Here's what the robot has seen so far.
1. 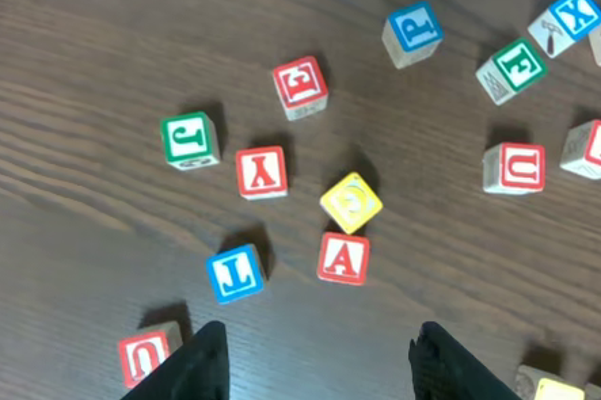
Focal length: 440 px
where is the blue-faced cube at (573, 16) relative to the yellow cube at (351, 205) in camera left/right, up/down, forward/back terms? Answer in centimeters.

right 15.5 centimetres, then up 13.0 centimetres, then forward 1.6 centimetres

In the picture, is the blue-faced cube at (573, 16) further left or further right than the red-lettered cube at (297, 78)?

right

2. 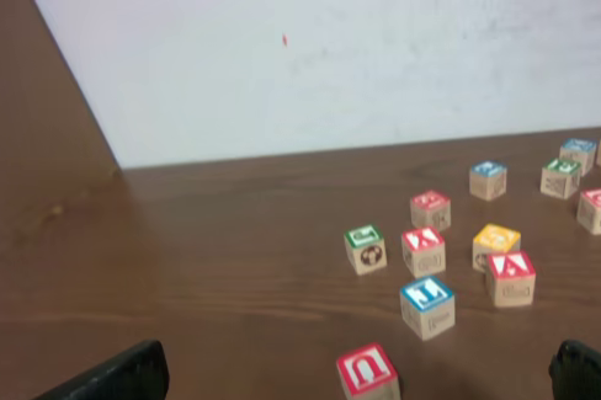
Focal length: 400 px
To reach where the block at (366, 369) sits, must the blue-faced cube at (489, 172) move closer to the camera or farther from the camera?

closer

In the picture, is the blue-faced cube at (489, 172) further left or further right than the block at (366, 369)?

right

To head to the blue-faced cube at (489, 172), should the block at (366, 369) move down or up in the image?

up

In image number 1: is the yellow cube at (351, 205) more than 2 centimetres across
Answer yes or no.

yes

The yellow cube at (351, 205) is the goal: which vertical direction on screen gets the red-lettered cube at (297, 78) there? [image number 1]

down

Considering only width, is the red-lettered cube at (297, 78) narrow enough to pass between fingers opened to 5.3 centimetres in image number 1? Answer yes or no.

yes

